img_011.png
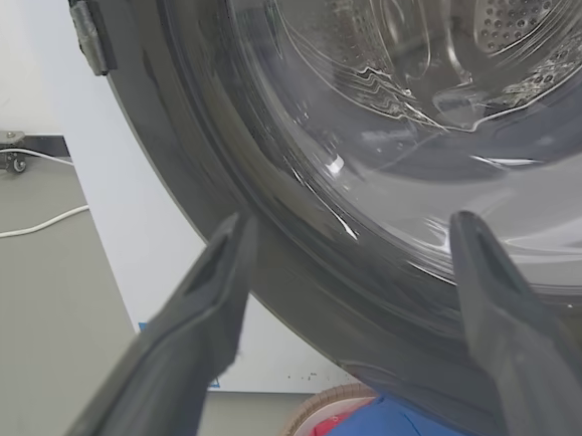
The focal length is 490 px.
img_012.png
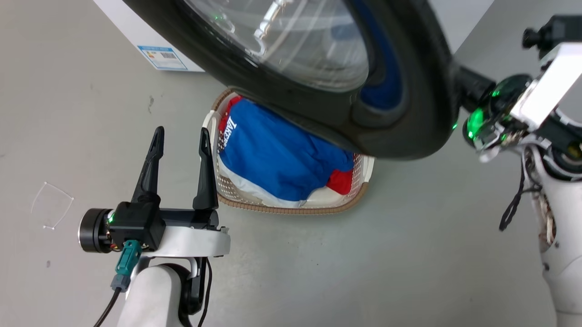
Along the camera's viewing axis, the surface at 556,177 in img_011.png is 38cm out.
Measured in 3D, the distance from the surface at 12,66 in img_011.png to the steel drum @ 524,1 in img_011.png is 102cm.
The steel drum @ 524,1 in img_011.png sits 33cm from the camera.
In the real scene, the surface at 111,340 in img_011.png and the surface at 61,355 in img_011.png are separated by 7cm, point to point.
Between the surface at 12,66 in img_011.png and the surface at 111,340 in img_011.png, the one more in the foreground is the surface at 111,340 in img_011.png.
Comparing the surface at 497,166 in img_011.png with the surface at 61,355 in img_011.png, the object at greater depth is the surface at 61,355 in img_011.png.
